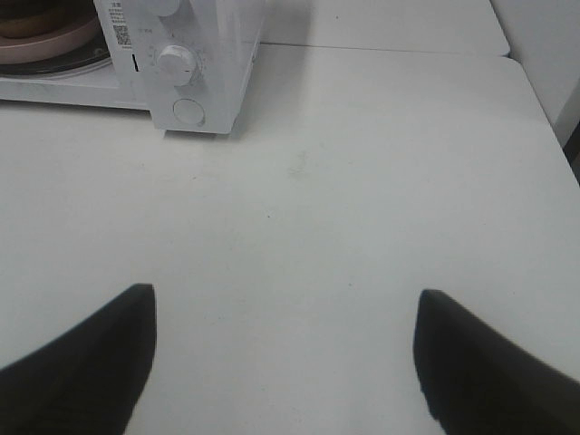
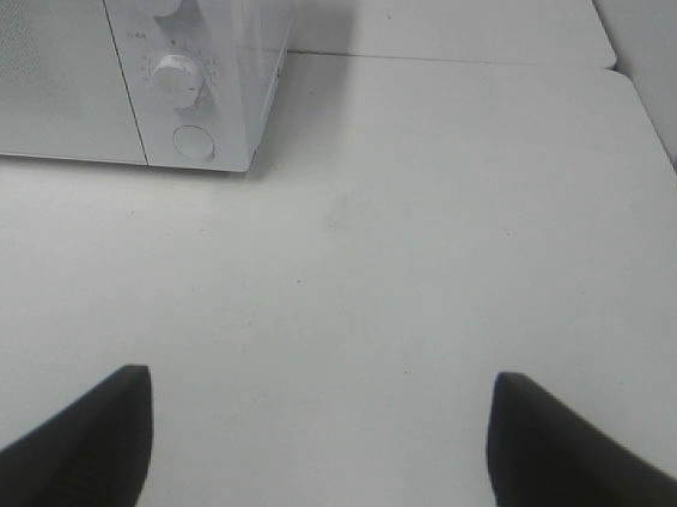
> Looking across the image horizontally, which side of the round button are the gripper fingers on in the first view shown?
right
